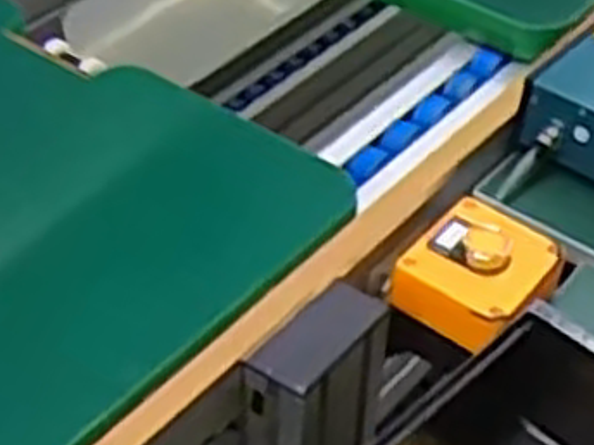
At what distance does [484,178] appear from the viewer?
76.9cm

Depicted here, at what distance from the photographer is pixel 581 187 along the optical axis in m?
0.780

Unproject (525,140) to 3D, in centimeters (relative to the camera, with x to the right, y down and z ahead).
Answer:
(14.7, -5.2, 78.8)

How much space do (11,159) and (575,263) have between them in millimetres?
390

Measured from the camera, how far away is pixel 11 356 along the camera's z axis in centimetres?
81.5

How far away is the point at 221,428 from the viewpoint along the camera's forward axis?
63.1 centimetres

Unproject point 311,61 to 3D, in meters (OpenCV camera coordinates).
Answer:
(0.017, -0.188, 1.458)

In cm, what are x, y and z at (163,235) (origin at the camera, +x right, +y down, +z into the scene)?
(-9.3, 1.0, 84.9)

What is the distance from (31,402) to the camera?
82.0 cm

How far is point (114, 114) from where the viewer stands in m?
0.809

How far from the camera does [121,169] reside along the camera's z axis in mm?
818

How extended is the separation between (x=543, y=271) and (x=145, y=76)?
0.299m

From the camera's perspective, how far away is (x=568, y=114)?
0.768 meters

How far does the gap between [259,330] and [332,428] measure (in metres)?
0.066

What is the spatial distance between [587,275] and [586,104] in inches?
4.33

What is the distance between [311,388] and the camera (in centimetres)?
61.7

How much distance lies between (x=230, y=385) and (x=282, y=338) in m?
0.037
